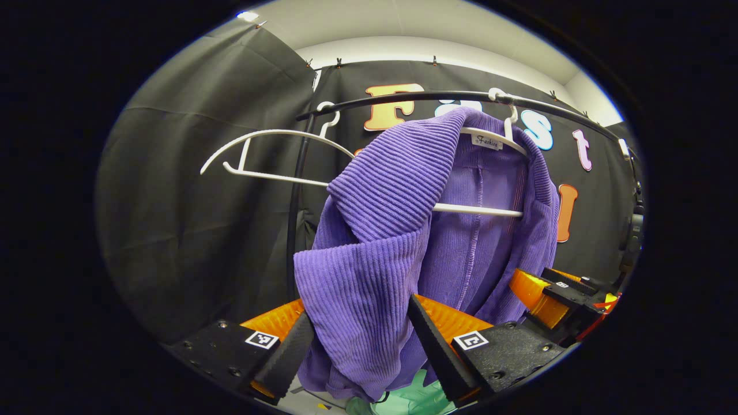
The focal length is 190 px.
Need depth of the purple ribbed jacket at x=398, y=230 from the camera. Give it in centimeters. 11.7
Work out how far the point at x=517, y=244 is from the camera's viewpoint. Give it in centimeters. 18.7
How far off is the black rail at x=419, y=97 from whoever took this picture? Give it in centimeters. 22.0
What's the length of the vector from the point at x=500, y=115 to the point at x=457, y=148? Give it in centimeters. 75.8
